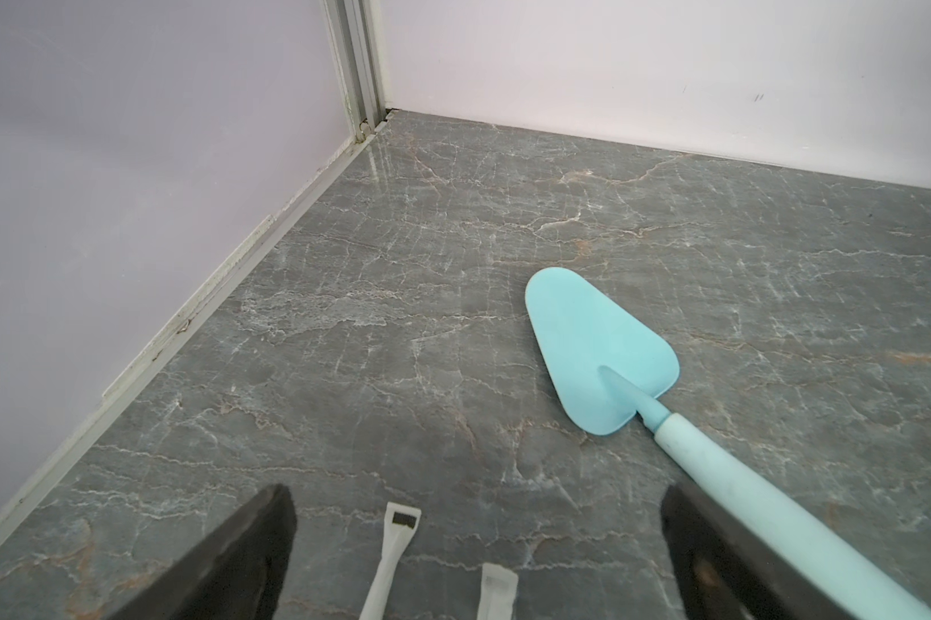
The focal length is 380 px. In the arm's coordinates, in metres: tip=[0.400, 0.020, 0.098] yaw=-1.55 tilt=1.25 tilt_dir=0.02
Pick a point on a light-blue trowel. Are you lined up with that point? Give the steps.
Light-blue trowel: at (611, 363)
Where the gripper would land if it went straight down: (469, 579)
Gap right in the picture ≈ 0.078 m
Gap up in the picture ≈ 0.090 m
Picture right, in the arm's axes = (cos(yaw), sin(yaw)) = (cos(-1.55), sin(-1.55)) = (0.021, -1.000)
Picture up, in the arm's axes = (-sin(yaw), cos(yaw)) = (1.000, 0.021)
Move = gap right × picture right + gap up × picture up = 0.078 × (0.021, -1.000) + 0.090 × (1.000, 0.021) = (0.092, -0.076) m
Goal = tip + move = (0.400, 0.020) + (0.092, -0.076) = (0.492, -0.056) m
Length of the move = √(0.092² + (-0.076)²) = 0.119 m
Lined up (within 0.02 m)? 0.119 ≥ 0.02, so no
